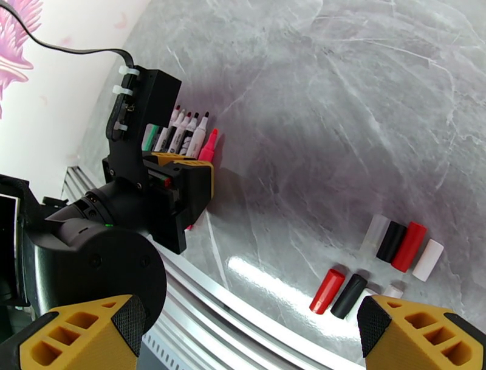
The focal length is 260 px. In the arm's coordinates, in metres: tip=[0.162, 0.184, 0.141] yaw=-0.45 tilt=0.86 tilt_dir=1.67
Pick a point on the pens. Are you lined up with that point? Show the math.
Pens: at (178, 131)
Where the gripper would land if it went straight down: (331, 275)
Error right in the picture ≈ -0.182 m
Error up in the picture ≈ 0.169 m
Picture right, in the arm's axes = (cos(yaw), sin(yaw)) = (cos(-0.45), sin(-0.45)) = (0.900, -0.435)
Picture up, in the arm's axes = (-sin(yaw), cos(yaw)) = (0.435, 0.900)
Move = error right × picture right + error up × picture up = -0.182 × (0.900, -0.435) + 0.169 × (0.435, 0.900) = (-0.090, 0.231) m
New position = tip + move = (0.162, 0.184) + (-0.090, 0.231) = (0.072, 0.415) m
Length of the move = √((-0.090)² + 0.231²) = 0.248 m
Lined up (within 0.02 m)? 0.248 ≥ 0.02, so no
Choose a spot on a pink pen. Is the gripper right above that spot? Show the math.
Pink pen: at (209, 146)
Where the gripper would land if it went straight down: (331, 275)
Error right in the picture ≈ -0.135 m
Error up in the picture ≈ 0.139 m
Picture right, in the arm's axes = (cos(yaw), sin(yaw)) = (cos(-0.45), sin(-0.45)) = (0.900, -0.435)
Picture up, in the arm's axes = (-sin(yaw), cos(yaw)) = (0.435, 0.900)
Move = error right × picture right + error up × picture up = -0.135 × (0.900, -0.435) + 0.139 × (0.435, 0.900) = (-0.061, 0.184) m
New position = tip + move = (0.162, 0.184) + (-0.061, 0.184) = (0.101, 0.368) m
Length of the move = √((-0.061)² + 0.184²) = 0.194 m
Lined up (within 0.02 m)? 0.194 ≥ 0.02, so no
